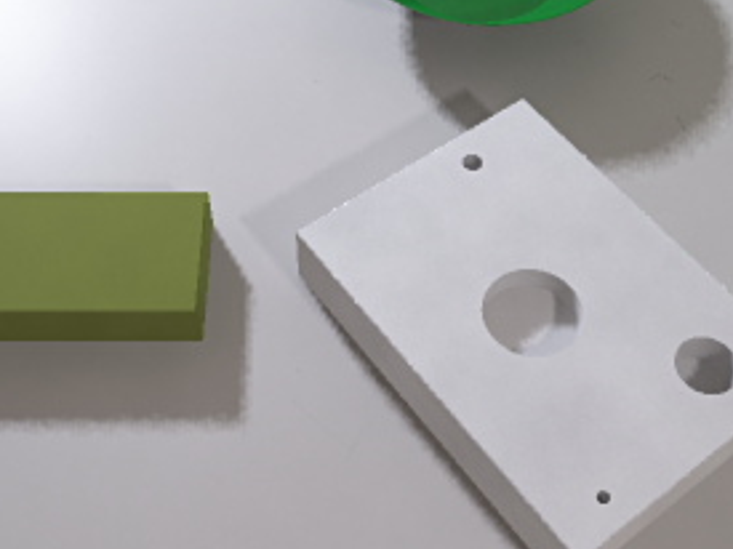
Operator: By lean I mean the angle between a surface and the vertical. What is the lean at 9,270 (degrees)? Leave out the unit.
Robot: 90
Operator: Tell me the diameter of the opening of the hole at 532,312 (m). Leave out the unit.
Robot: 0.033
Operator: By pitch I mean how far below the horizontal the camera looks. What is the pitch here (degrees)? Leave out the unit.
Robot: 58
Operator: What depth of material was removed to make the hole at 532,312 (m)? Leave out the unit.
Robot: 0.010
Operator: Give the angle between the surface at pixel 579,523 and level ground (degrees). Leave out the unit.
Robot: 0
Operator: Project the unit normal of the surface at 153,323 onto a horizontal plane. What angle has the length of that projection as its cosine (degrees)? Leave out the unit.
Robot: 2
